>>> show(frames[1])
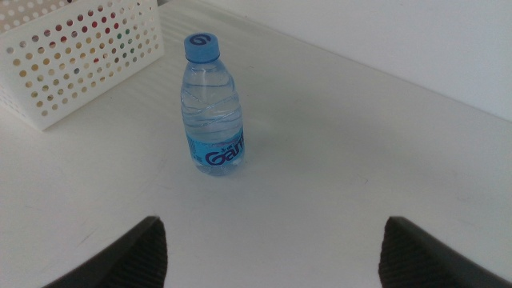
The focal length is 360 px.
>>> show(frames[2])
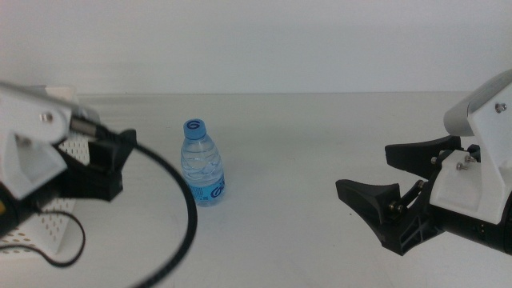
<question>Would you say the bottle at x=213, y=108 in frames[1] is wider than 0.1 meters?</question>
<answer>no</answer>
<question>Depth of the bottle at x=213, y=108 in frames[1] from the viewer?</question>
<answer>around 0.355 meters</answer>
